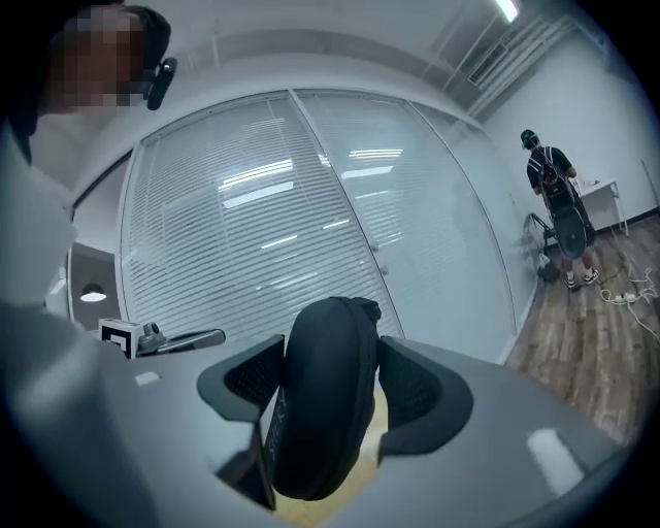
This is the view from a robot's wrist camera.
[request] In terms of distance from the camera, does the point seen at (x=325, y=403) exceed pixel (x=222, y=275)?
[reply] no
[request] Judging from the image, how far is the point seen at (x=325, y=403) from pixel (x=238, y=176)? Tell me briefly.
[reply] Around 77.5 centimeters.
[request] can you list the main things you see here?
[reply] gripper jaws, dark rounded object, grey surface, glass panels, blinds, two people, backpack, white cables, wood-look floor
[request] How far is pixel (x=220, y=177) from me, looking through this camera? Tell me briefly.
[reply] About 55.2 centimeters from the camera.
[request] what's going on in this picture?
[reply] a fisheye view shows a gripper holding a dark rounded object over a light grey surface, in a room with glass panels and people nearby.
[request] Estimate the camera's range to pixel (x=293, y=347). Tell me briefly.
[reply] 10.3 centimeters from the camera.
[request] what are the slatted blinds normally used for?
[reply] they're for blocking light and giving privacy.
